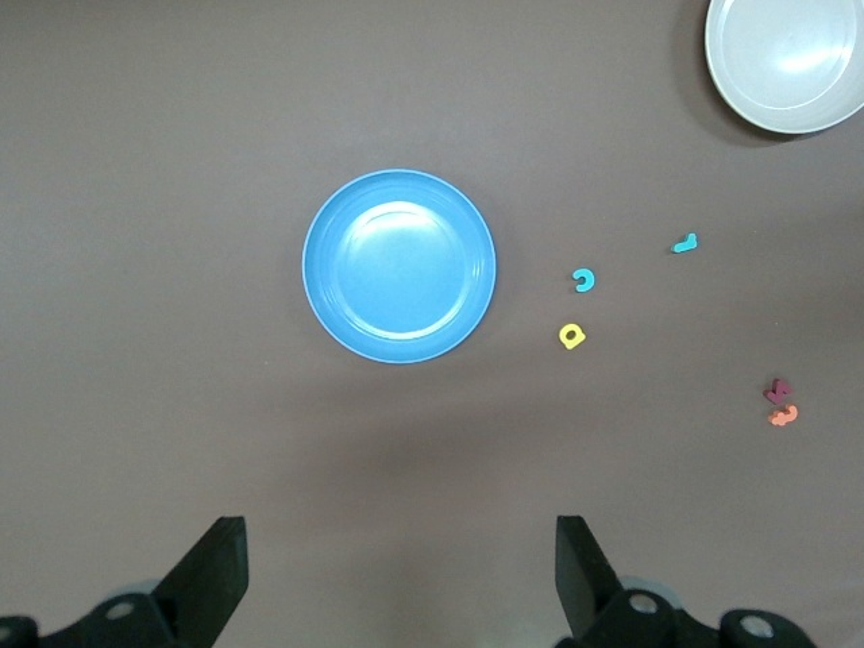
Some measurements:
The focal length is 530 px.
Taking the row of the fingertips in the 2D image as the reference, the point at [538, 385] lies above it.
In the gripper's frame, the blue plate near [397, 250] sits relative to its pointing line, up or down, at 0.111 m up.
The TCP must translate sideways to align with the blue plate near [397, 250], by 0.031 m to the left.
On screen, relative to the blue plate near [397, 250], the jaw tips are lower.
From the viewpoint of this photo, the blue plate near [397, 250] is 0.549 m away.
